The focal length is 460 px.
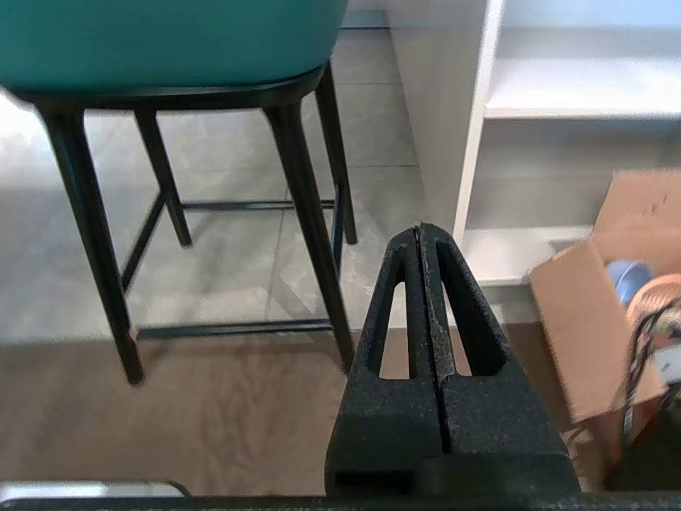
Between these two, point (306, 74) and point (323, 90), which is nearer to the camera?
point (306, 74)

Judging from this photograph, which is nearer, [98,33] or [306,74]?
[98,33]

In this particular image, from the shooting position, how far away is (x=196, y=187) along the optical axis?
52.96 inches

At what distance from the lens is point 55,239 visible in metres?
1.200

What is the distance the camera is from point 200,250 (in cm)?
114.6

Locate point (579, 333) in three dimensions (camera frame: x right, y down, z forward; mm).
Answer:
(376, 122, 679)

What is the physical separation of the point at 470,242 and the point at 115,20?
0.715 m

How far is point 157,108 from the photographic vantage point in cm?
50.6

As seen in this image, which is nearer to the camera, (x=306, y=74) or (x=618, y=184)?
(x=306, y=74)

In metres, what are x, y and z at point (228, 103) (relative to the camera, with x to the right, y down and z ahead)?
(-0.121, -0.165, 0.506)

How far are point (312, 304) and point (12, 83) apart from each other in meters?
0.641

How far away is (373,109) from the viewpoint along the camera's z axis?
1.656 metres

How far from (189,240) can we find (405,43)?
88.4 centimetres

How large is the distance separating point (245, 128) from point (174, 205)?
63.3 centimetres

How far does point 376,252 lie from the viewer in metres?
1.103

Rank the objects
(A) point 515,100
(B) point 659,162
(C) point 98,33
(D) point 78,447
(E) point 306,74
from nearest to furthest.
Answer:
(C) point 98,33
(E) point 306,74
(A) point 515,100
(D) point 78,447
(B) point 659,162

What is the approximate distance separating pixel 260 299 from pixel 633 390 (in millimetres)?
725

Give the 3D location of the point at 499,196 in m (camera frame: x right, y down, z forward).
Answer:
(0.379, -0.141, 1.048)

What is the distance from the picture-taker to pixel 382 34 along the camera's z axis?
222.2cm

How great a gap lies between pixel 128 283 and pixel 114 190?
0.628 m

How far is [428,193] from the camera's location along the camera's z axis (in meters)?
1.064

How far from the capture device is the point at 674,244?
0.774 m

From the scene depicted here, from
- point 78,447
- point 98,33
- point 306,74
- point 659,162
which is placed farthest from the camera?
point 659,162
